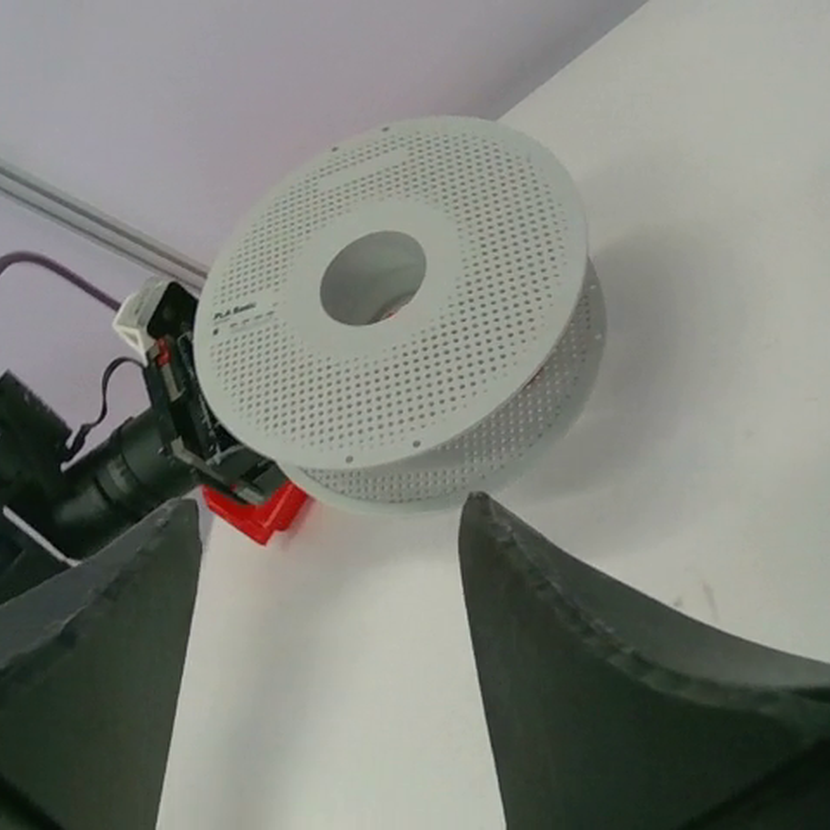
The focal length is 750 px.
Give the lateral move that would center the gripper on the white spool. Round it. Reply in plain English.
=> My estimate is 3 centimetres to the right.
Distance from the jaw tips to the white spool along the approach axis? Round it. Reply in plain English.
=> Roughly 15 centimetres.
